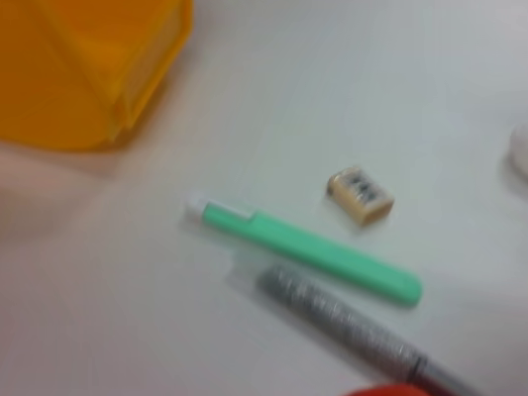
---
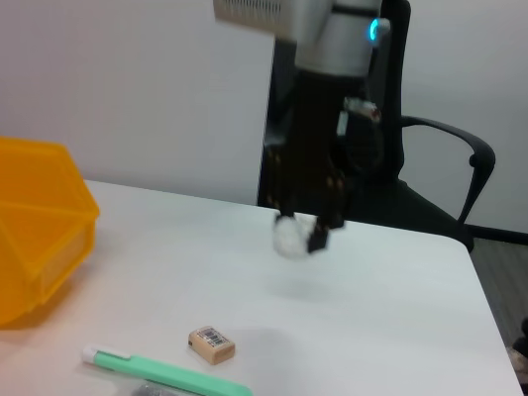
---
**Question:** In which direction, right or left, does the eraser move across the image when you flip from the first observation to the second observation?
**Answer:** Left.

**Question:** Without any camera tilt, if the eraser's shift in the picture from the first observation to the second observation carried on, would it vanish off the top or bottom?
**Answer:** Bottom.

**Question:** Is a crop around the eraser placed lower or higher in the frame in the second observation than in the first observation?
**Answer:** Lower.

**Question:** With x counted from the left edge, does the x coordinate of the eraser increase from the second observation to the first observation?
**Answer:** Yes.

